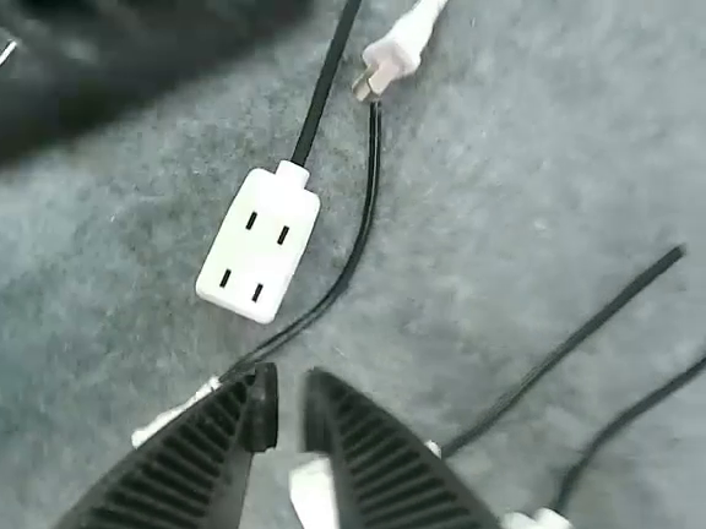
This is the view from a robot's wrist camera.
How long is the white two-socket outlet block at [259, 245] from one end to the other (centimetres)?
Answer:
My estimate is 5.7 cm.
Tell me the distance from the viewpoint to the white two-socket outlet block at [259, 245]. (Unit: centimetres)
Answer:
19.4 cm from the camera.
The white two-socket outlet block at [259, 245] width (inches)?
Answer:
1.2 in
